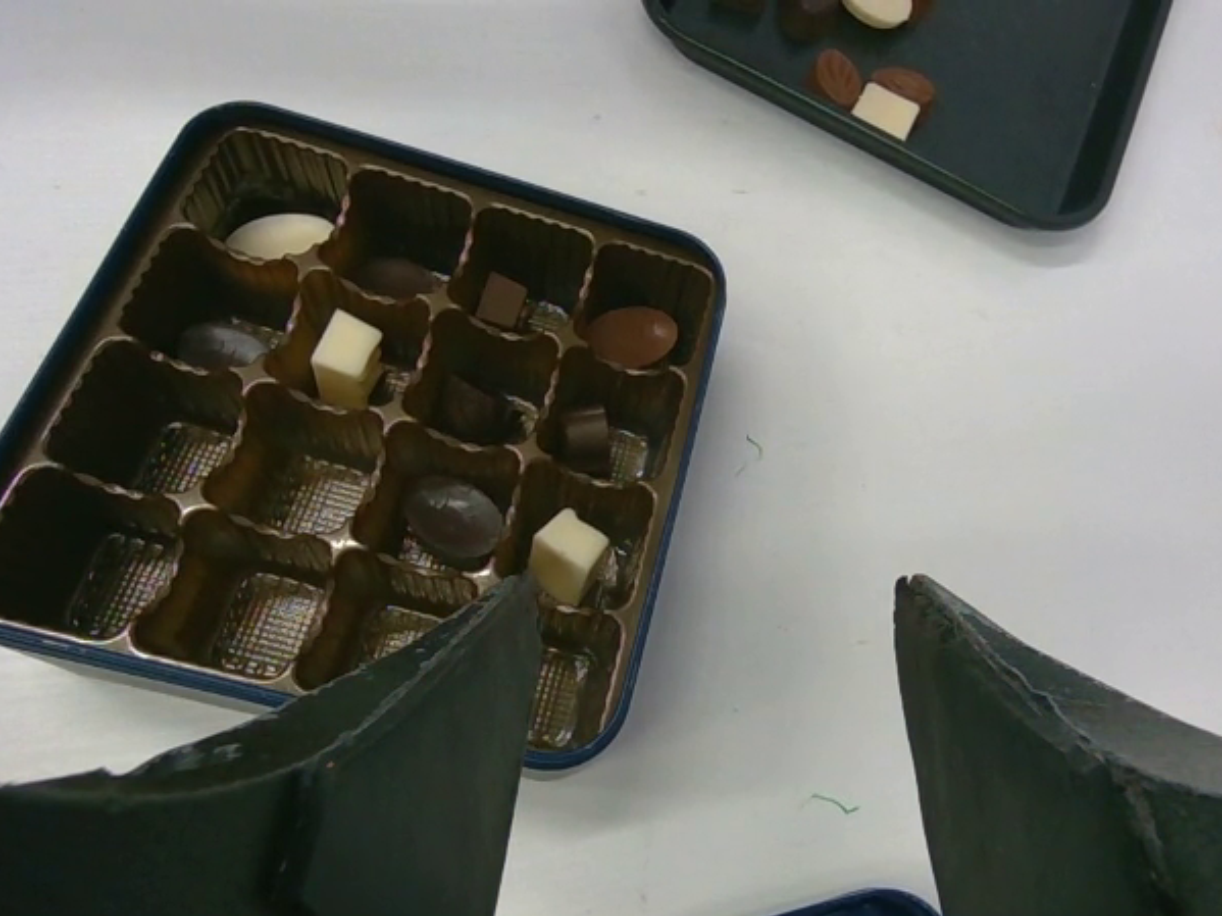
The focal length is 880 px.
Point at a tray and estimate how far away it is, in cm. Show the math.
Position in the image: (178, 545)
Edges: (50, 354), (675, 514)
Apparent size = sqrt((675 - 50)^2 + (514 - 354)^2) = 645 px
Actual size ≈ 18.3 cm
Distance = focal length * actual size / apparent size = 880 * 18.3 / 645 = 25.0 cm
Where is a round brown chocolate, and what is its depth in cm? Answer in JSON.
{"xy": [635, 331], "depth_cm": 32.9}
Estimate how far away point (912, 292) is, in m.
0.392
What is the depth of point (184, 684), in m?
0.228
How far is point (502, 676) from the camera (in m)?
0.122
